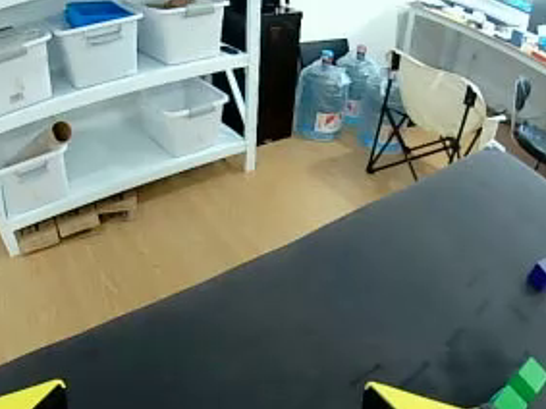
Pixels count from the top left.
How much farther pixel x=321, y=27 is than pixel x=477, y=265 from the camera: 172 cm.
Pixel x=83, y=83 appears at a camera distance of 123 cm.
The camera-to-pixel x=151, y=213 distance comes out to 160 cm.
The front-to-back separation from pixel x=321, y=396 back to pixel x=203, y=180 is 145 cm.
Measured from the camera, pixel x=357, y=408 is 34 cm away.
